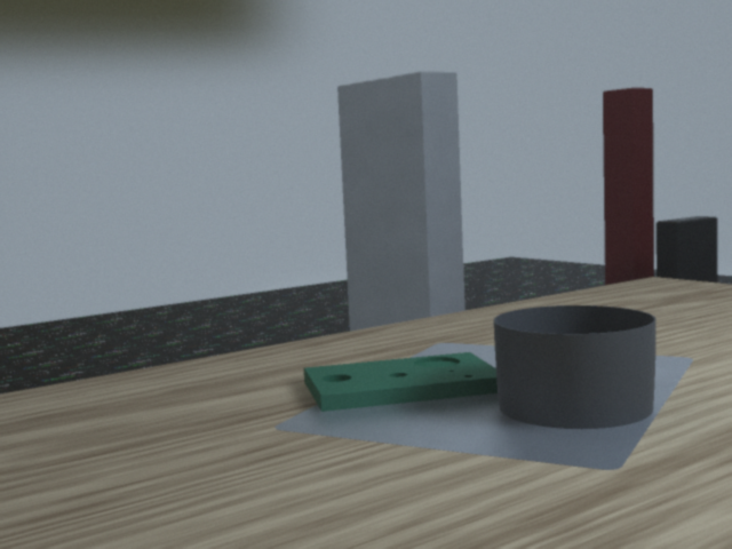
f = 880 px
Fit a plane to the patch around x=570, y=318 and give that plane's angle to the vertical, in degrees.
1 deg.
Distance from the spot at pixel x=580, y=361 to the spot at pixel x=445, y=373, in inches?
6.3 in.
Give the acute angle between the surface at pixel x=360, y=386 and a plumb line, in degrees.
89 deg.
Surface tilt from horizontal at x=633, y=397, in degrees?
87 deg.
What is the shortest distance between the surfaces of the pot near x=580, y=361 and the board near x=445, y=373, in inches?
0.3 in.
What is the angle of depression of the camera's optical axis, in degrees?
7 deg.
